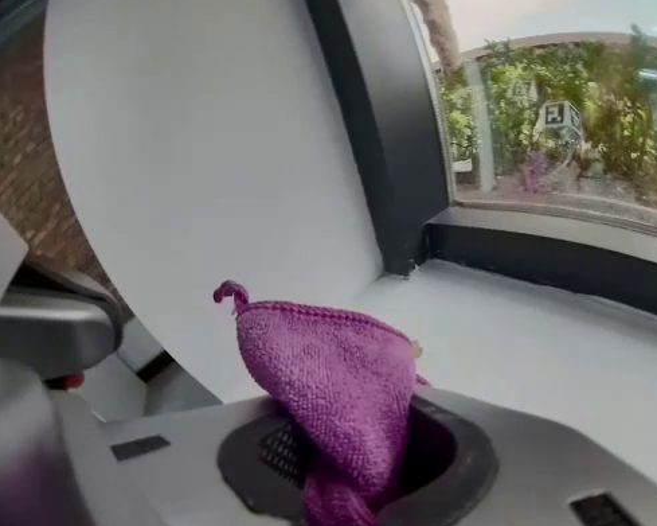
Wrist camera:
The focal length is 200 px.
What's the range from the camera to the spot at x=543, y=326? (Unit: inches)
4.1
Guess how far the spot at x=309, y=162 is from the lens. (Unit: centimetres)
18.6
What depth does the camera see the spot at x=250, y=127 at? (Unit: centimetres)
15.4
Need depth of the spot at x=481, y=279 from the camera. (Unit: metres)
0.178
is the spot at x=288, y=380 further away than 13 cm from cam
No.
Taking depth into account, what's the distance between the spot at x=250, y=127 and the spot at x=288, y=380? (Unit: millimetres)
185
